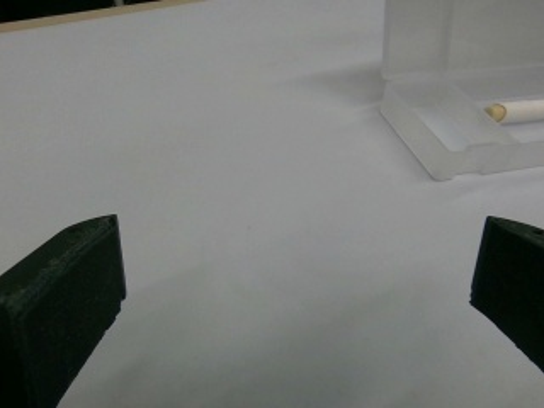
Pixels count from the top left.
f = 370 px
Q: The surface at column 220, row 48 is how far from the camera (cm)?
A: roughly 30.1 cm
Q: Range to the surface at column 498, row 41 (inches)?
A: roughly 9.5 in
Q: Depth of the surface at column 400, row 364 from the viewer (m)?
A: roughly 0.132 m
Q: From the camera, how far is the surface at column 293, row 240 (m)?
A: roughly 0.169 m
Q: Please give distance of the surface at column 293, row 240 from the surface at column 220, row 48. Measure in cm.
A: roughly 20.3 cm
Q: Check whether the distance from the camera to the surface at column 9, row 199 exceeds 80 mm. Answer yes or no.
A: yes
